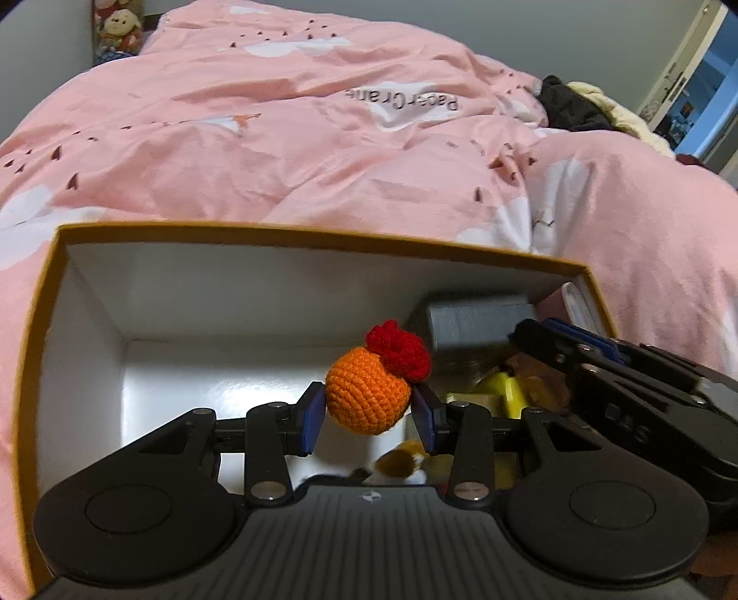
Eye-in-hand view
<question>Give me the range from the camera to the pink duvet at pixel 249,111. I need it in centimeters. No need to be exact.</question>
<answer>33</answer>
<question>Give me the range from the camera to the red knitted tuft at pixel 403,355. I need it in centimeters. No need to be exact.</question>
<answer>14</answer>
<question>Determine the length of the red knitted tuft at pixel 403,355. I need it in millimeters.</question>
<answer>32</answer>
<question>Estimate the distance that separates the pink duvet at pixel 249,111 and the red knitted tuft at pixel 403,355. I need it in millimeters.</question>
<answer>344</answer>
